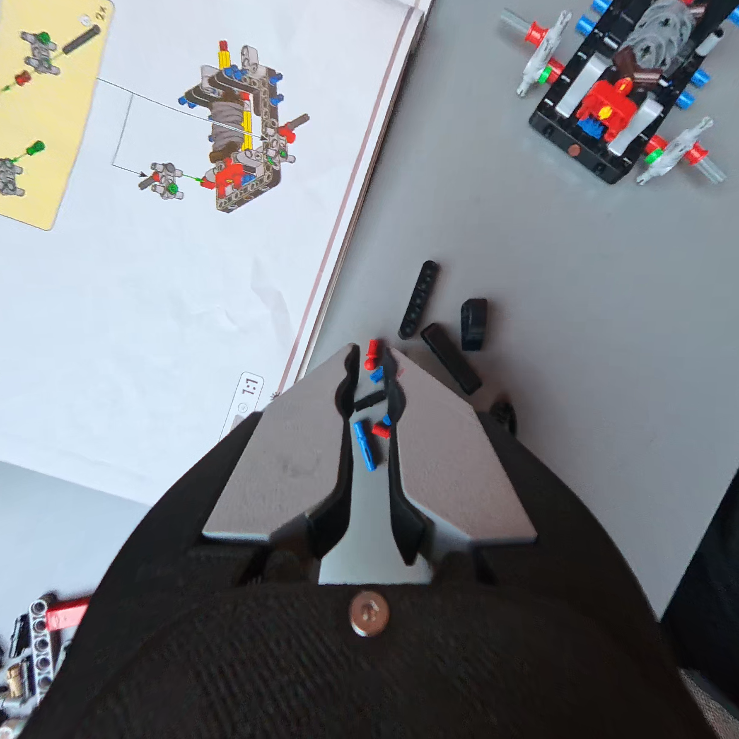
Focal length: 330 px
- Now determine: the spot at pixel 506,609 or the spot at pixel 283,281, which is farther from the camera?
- The spot at pixel 283,281, I'd say.
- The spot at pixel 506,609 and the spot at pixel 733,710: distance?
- approx 47.7cm
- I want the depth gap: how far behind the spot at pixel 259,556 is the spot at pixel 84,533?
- I'd say 9.2cm.
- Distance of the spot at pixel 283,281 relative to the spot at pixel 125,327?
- Roughly 7.7cm in a straight line.
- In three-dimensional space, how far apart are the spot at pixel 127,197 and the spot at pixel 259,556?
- My estimate is 17.8cm.
